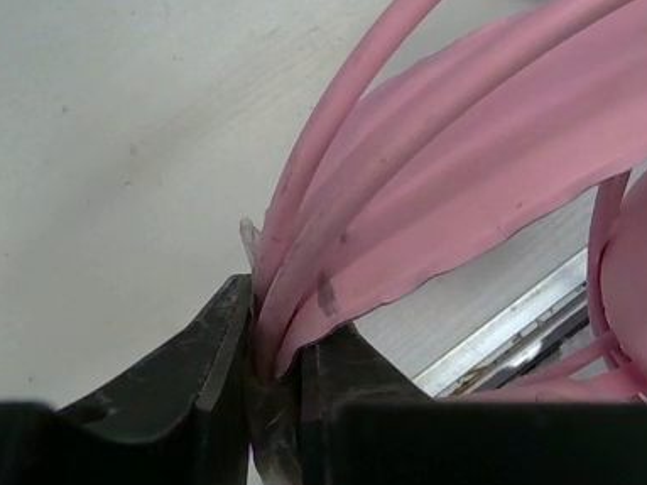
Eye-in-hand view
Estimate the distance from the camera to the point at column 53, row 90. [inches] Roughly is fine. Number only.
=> 15
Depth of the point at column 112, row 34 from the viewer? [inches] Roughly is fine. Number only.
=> 15
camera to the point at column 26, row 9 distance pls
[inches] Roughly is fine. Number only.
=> 14
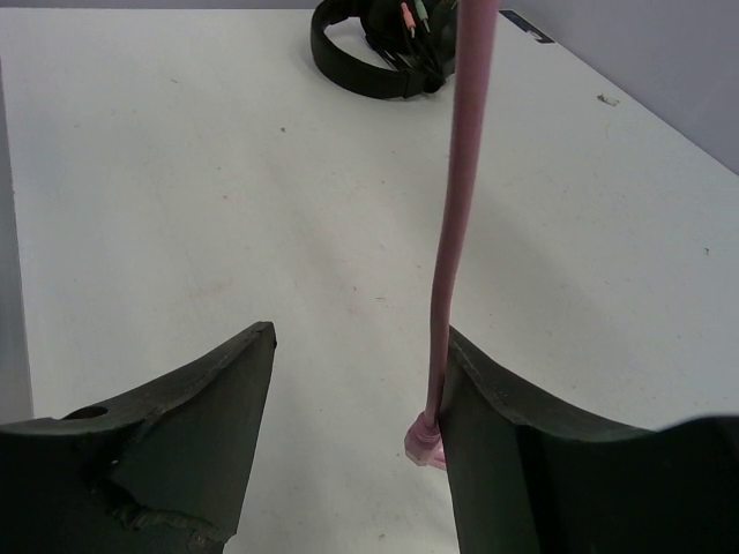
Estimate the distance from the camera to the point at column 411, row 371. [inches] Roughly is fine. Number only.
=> 11
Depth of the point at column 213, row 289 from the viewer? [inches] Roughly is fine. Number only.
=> 11
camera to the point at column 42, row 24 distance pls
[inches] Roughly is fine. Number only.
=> 17
